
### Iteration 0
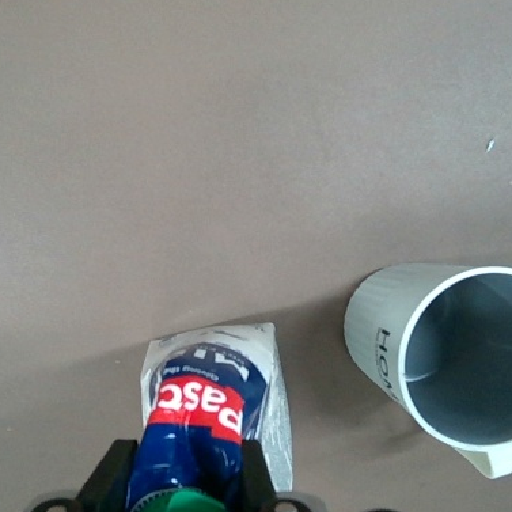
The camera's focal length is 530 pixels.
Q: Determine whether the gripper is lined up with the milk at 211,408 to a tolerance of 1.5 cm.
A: No.

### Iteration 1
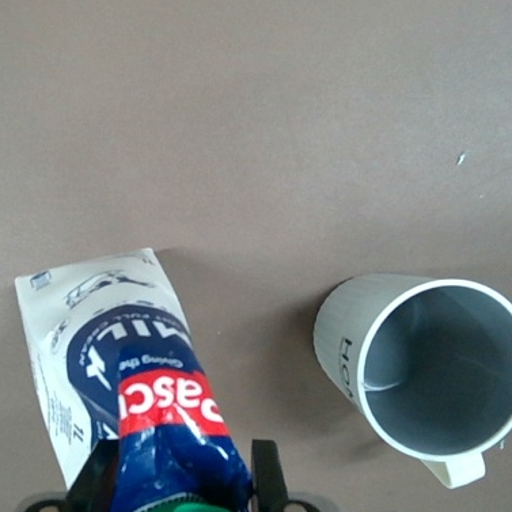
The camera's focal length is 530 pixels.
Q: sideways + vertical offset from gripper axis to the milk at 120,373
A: Left by 1.9 cm / up by 3.7 cm.
